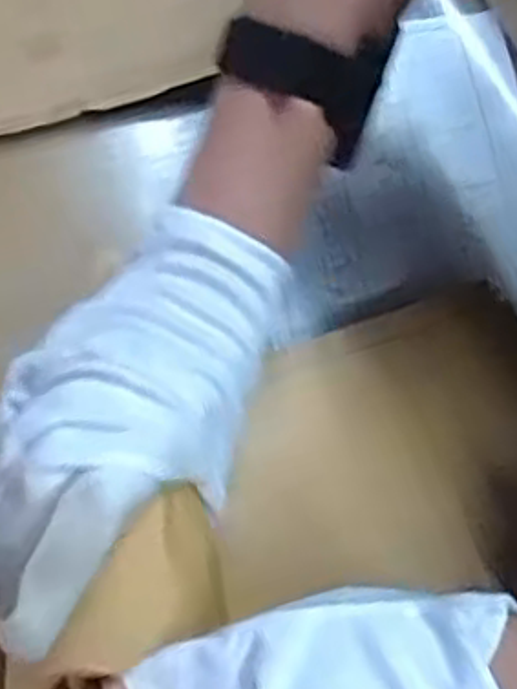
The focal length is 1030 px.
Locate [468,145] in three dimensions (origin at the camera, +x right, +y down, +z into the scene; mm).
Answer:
(110, -105, 545)

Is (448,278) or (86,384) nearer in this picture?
(86,384)

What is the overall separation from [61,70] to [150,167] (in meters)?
0.07

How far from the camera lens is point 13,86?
511 mm

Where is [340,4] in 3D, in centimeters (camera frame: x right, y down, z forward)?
(3.4, -13.6, 40.3)

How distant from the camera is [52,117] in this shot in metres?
0.51

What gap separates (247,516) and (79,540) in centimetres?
11.2

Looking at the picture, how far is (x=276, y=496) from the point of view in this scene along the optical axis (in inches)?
17.92

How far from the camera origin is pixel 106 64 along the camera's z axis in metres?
0.52

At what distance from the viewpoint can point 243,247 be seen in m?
0.41

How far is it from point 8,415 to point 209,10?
258mm

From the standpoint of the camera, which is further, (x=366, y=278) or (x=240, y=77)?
(x=366, y=278)

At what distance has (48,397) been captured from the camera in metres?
0.38

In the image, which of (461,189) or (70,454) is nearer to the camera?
(70,454)

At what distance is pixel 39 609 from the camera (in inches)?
13.43

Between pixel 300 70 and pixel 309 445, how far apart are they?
0.547ft

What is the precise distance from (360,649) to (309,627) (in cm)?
1.6

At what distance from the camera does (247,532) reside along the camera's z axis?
44.7 centimetres

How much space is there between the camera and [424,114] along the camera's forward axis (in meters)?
0.55

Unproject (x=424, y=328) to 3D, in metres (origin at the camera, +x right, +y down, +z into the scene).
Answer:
(0.075, -0.009, 0.486)

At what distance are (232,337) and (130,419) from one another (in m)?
0.06
